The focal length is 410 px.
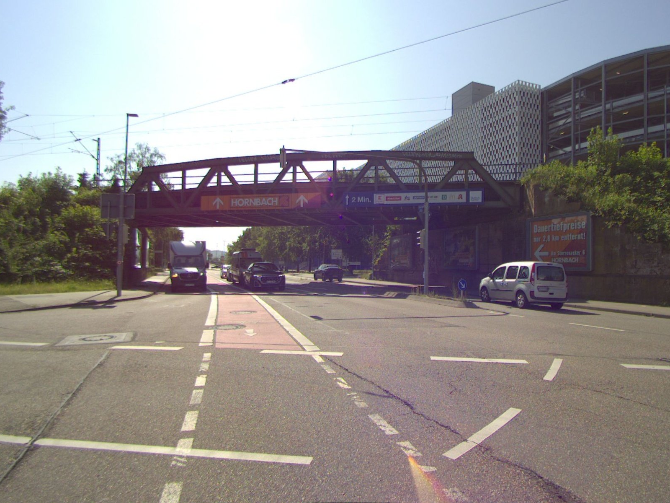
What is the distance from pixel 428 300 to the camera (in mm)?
16836

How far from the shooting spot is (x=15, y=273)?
2280cm

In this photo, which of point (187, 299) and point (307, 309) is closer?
point (307, 309)

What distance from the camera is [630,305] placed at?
50.1 feet

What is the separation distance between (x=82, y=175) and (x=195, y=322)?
63873mm

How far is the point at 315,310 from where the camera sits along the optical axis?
42.8ft

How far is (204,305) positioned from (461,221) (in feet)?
70.6

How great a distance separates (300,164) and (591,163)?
18.0 m

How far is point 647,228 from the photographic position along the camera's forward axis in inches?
677

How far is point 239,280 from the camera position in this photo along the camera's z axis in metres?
31.3

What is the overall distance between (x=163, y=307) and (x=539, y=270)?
1338cm

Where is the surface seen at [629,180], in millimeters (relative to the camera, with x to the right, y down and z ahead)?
(15008, -3465, 20377)

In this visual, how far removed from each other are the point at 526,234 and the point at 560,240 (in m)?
2.14

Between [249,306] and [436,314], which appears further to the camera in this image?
[249,306]

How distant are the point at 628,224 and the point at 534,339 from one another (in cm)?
1359

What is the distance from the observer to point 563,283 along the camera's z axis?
1503 cm

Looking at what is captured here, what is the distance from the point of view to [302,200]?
28.1 meters

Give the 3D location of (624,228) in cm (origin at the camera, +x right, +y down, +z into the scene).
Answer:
(1306, -98, 1801)

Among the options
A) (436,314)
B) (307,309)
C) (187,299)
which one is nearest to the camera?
(436,314)

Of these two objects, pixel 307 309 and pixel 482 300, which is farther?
pixel 482 300

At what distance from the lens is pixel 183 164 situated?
3087 cm

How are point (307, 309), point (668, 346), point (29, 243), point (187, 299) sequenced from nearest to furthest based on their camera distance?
point (668, 346) < point (307, 309) < point (187, 299) < point (29, 243)

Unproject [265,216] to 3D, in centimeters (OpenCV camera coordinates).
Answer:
(-643, -308, 3867)
